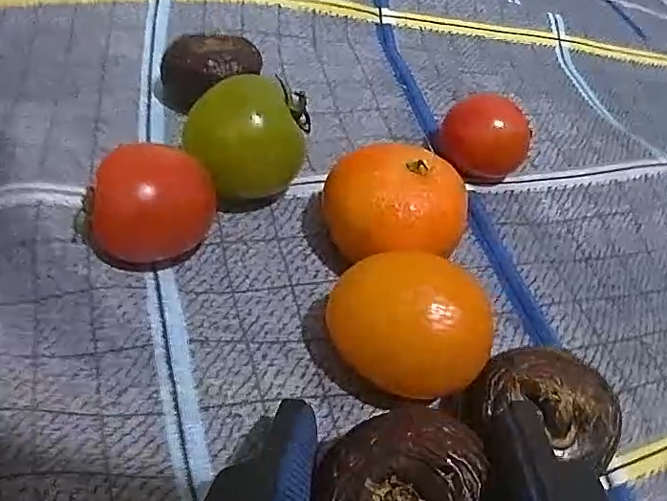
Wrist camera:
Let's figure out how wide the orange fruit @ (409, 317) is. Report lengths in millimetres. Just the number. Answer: 39
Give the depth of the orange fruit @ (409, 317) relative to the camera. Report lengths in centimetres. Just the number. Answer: 13.0
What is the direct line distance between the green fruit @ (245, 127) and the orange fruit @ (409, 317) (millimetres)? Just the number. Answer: 70
